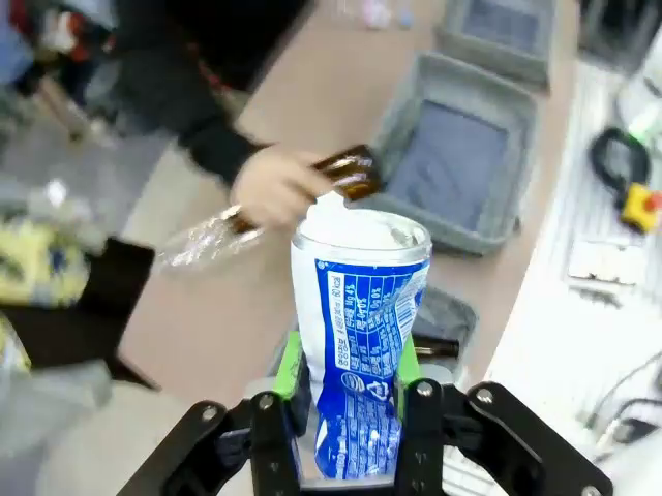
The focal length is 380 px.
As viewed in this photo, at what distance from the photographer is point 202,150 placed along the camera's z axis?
0.438 meters

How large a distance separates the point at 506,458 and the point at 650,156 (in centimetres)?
93.0

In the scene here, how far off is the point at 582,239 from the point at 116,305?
1010 mm

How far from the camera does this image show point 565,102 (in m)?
0.586

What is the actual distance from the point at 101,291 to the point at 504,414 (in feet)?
2.692

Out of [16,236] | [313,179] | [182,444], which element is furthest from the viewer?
[16,236]

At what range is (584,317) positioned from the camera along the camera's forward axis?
61.2 cm

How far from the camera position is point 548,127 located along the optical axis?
1.907ft

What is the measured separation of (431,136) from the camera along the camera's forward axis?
0.618m

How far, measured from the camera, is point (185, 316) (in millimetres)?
627

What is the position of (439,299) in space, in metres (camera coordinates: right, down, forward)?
(0.153, 0.064, 0.515)

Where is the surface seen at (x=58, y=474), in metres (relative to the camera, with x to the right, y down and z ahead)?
(-1.578, 1.280, 1.476)

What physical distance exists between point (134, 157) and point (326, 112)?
1.675 metres

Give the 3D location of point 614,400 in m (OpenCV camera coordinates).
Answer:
(0.550, 0.285, 0.539)

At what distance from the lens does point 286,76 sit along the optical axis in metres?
0.727

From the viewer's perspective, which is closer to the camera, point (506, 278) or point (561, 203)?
point (506, 278)

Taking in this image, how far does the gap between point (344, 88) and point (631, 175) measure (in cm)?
66.6

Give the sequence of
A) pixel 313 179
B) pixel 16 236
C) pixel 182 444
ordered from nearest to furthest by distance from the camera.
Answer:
pixel 182 444 < pixel 313 179 < pixel 16 236

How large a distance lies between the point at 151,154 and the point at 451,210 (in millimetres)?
1863

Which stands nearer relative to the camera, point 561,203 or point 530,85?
point 530,85

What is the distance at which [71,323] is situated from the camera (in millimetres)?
599

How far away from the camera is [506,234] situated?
46.8cm

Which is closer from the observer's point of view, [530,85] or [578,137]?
[530,85]
